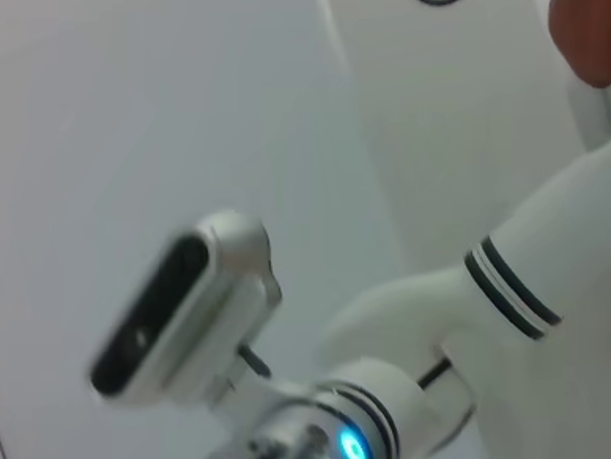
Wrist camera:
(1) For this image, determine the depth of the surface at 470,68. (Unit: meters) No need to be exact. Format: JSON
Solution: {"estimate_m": 2.07}
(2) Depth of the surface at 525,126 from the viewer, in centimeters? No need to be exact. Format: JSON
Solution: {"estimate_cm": 206}
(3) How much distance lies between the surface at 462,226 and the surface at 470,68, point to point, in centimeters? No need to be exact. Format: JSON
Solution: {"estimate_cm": 34}
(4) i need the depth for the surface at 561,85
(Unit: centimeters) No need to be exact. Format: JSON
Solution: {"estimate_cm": 206}
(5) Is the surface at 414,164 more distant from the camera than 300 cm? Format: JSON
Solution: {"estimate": false}
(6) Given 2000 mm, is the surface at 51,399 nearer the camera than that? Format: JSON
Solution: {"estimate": true}
